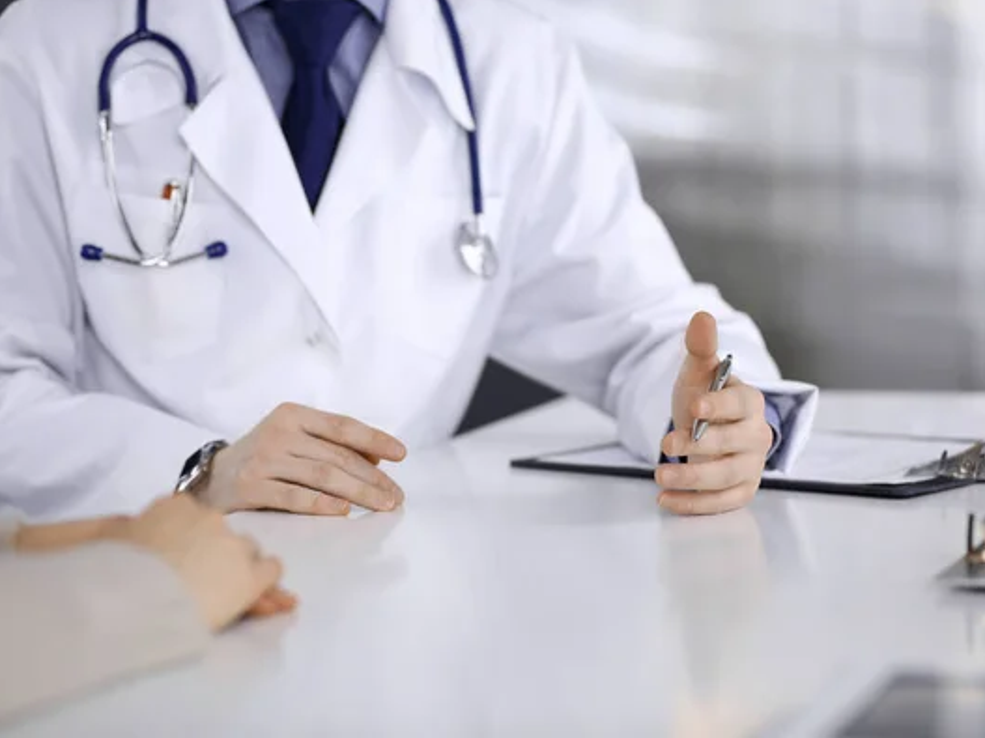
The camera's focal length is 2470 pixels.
What's the real length of the white paper on clipboard, longest dimension?
30cm
Please tell me the depth of the pen at [714, 387] as seen from the camera.
158cm
Estimate, in the real 3D scene, the distance from the pen at [714, 387] to the white paper on clipboard at [812, 462].
16cm
